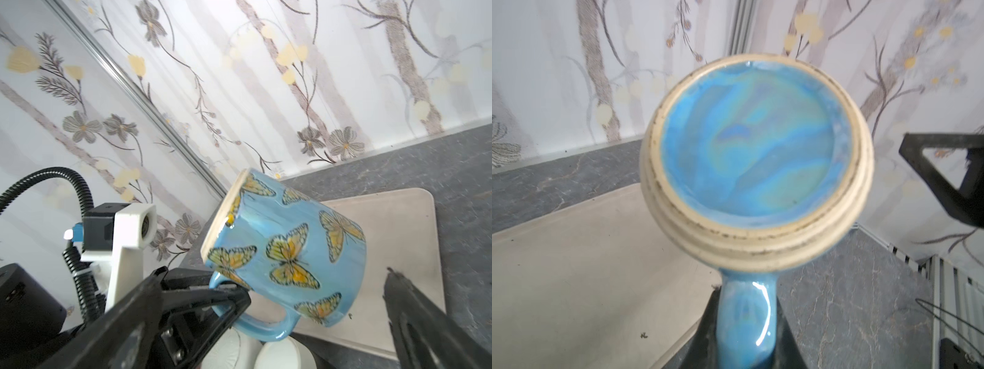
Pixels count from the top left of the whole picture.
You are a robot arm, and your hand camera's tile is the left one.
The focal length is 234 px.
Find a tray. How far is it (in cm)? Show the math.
Position in the image: (405, 236)
Opposite edges: (362, 351), (399, 189)
Span in pixels = √((399 − 362)² + (351 − 189)²) = 166 px
Physical span ≈ 27.2 cm
Distance from the camera = focal length × physical span ÷ span in pixels = 234 × 27.2 ÷ 166 = 38.3 cm
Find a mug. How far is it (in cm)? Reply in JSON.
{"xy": [289, 244], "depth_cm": 16.5}
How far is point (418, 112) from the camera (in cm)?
56.1
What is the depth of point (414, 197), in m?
0.445
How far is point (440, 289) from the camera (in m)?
0.317
